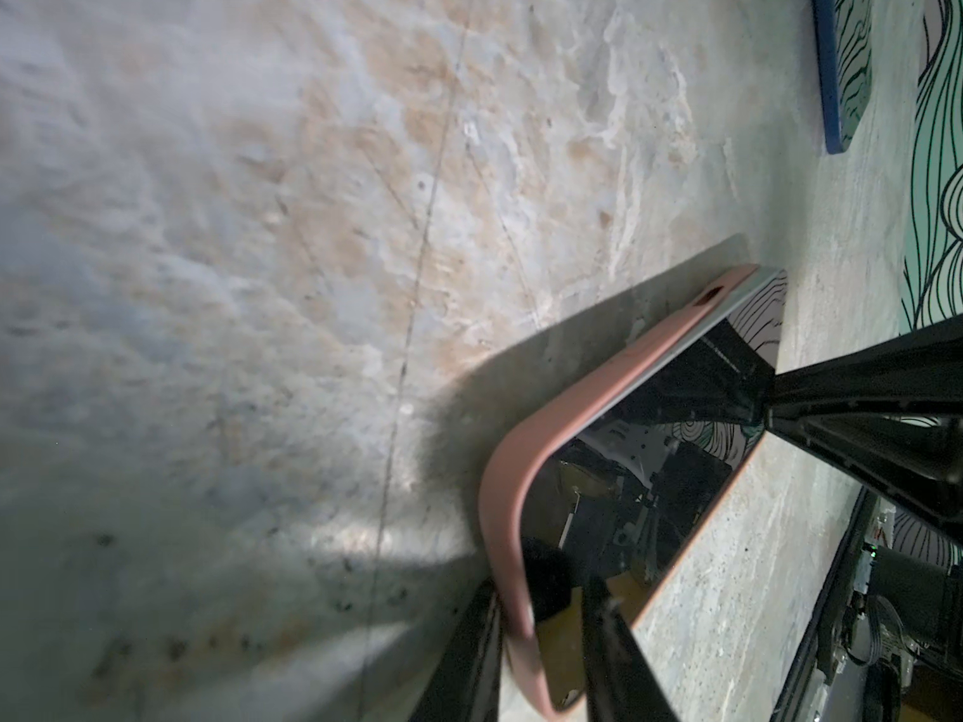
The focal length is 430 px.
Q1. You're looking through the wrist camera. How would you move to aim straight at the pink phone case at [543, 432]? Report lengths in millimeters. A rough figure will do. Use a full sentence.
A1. For a straight-on approach to the pink phone case, shift the end effector 2 mm right and 36 mm up.

